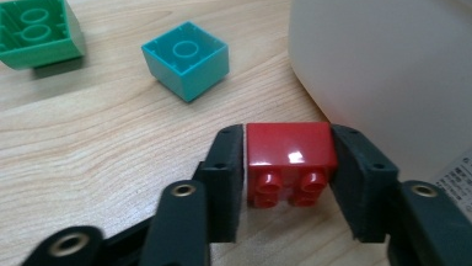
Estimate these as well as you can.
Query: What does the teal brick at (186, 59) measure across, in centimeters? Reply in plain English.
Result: The width of the teal brick at (186, 59) is 3.7 centimeters.
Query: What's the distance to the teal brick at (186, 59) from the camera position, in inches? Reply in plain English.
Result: Seen from the camera, the teal brick at (186, 59) lies at a depth of 5.3 inches.
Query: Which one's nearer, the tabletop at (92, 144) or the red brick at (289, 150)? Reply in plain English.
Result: Of the tabletop at (92, 144) and the red brick at (289, 150), the shallower in depth is the red brick.
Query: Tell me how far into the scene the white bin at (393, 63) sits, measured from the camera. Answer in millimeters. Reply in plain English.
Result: From where the picture was taken, the white bin at (393, 63) is about 78 millimeters away.
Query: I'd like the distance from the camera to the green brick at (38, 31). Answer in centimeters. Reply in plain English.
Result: Along the camera's viewing axis, the green brick at (38, 31) is 14.0 centimeters out.
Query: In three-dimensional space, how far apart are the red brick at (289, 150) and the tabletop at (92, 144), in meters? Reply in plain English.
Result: The straight-line distance between the red brick at (289, 150) and the tabletop at (92, 144) is 0.098 meters.
